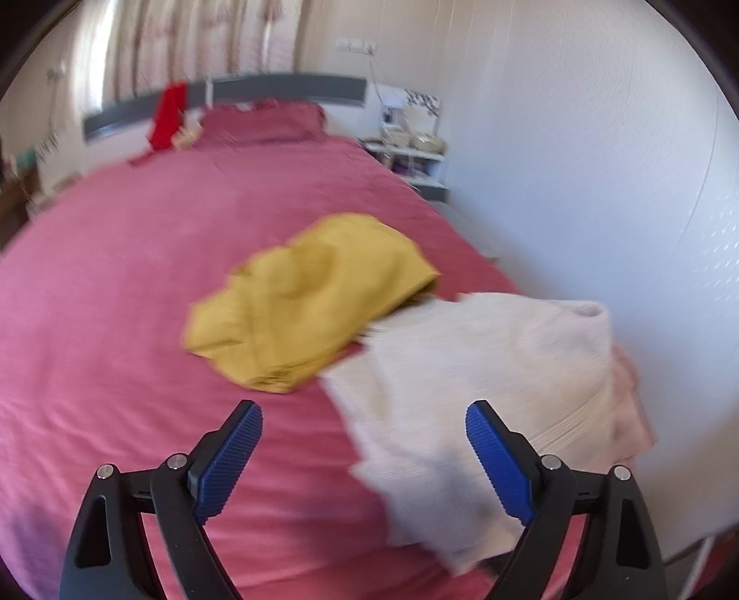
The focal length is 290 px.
Can you estimate how far the yellow garment at column 314, row 304 is from pixel column 367, row 497? Answer in centimetres.
22 cm
From where the camera stands, is the yellow garment at column 314, row 304 or pixel column 168, row 164 closer?
the yellow garment at column 314, row 304
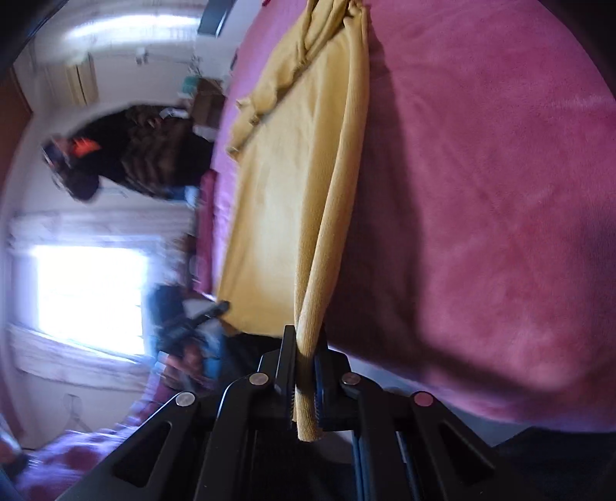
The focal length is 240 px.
Can you estimate how far the yellow garment at column 331, row 231 is from pixel column 424, row 266? Answer in centimetres.
6 cm
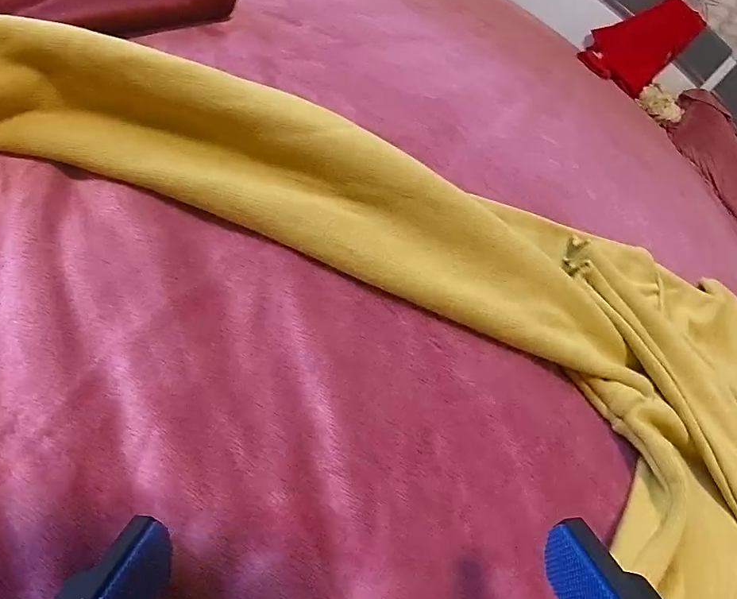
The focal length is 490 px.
Can you estimate how far the yellow garment at column 325, row 179 is from the bed at column 118, row 401? Answer in centimetres.
10 cm
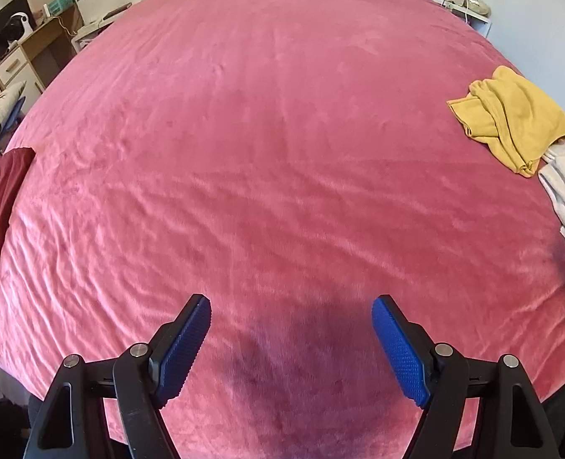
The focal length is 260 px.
Can you estimate how far the bed at column 273, row 133 is from pixel column 287, row 265? Answer in centimetres.
16 cm
